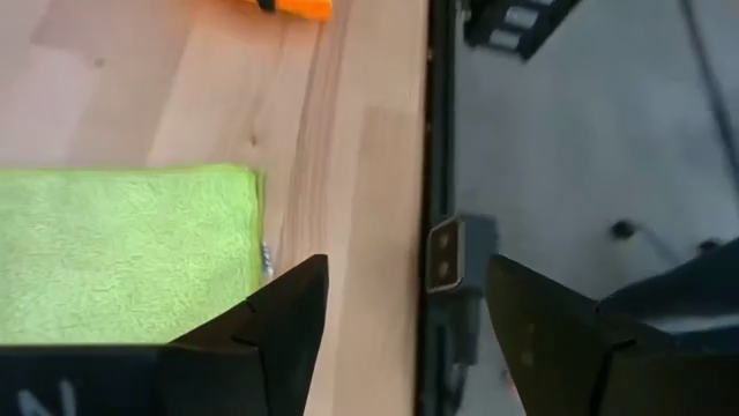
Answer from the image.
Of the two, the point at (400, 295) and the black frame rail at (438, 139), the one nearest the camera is the point at (400, 295).
